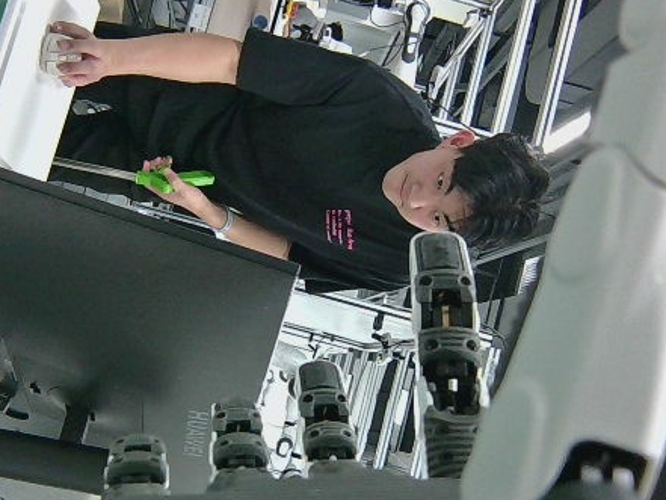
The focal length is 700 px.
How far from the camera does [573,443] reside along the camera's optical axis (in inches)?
2.61

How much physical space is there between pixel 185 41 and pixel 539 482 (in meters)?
1.224

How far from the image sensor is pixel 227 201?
1.365m

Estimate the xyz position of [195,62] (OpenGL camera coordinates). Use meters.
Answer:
(-0.235, 0.320, -1.209)

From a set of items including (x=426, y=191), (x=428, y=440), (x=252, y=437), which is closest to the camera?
(x=428, y=440)

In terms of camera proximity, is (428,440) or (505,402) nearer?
(505,402)

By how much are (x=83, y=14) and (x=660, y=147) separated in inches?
47.59

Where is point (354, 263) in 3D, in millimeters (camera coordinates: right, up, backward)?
(40, -27, -1357)

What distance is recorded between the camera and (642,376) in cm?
6.6

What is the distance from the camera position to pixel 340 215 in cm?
130.4

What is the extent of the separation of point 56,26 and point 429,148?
25.50 inches

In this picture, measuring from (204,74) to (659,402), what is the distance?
123.1cm

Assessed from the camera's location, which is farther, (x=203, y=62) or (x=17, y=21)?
(x=203, y=62)

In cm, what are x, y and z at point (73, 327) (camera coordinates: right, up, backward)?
(-22.3, -6.6, -58.5)

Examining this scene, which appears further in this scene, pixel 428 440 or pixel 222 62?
pixel 222 62

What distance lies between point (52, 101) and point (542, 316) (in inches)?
44.84

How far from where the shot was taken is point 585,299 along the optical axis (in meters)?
0.069

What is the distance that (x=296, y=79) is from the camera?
124.2cm

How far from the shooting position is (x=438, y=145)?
1259 millimetres

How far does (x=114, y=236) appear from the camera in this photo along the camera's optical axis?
490 mm

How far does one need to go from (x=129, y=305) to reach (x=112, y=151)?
0.847 meters

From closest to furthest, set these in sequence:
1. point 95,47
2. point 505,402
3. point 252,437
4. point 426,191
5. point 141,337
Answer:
point 505,402
point 252,437
point 141,337
point 95,47
point 426,191

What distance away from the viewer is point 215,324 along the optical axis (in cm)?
58.7
